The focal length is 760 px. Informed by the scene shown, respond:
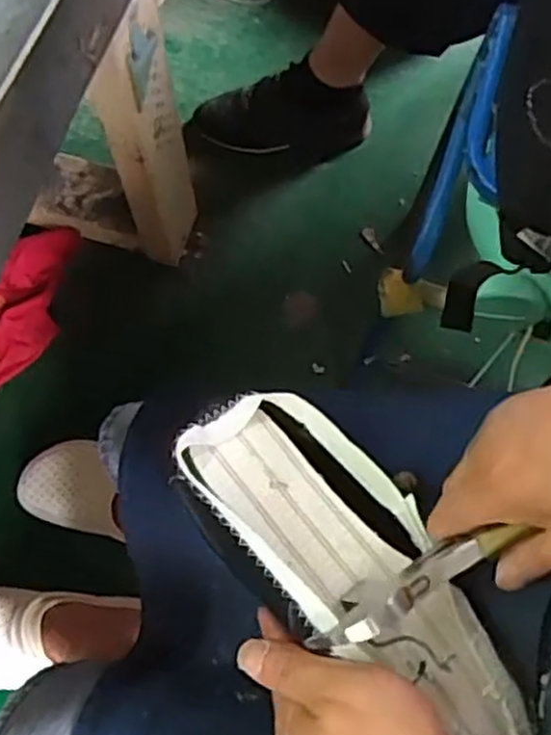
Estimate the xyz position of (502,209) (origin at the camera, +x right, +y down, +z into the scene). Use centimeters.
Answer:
(17.9, -12.5, 60.0)

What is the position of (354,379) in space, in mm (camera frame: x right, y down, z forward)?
(109, 16, 1036)

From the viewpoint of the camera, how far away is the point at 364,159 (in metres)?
1.186

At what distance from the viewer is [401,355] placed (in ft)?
3.501

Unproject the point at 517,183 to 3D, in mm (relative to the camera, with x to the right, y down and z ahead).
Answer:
(187, -142, 586)

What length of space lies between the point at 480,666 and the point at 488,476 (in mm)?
113

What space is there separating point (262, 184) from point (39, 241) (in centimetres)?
35.1

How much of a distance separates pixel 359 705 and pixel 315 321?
0.790 m

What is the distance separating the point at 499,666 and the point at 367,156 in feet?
3.027

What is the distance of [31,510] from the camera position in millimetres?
969

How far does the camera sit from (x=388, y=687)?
1.135ft

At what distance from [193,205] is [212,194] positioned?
0.286ft

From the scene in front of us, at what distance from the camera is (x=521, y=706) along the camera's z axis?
40.0cm

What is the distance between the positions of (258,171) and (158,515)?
31.61 inches

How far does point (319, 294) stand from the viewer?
1113 millimetres

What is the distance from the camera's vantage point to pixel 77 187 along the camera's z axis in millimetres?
1083

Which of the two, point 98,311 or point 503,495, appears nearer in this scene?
point 503,495

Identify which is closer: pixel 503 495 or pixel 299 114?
pixel 503 495

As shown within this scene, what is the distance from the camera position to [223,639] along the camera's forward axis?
19.35 inches

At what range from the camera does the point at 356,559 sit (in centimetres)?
39.7
